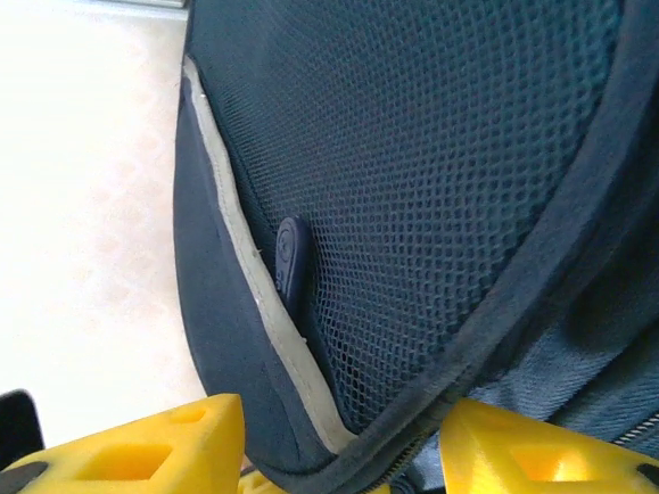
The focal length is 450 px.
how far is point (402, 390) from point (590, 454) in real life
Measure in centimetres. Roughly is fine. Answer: 3 cm
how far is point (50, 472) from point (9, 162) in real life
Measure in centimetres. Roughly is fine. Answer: 62 cm
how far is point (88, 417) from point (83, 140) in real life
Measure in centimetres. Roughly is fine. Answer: 35 cm
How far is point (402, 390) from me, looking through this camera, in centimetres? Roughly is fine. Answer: 8 cm
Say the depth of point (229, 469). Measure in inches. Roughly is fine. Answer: 3 in
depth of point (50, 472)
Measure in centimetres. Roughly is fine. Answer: 6 cm
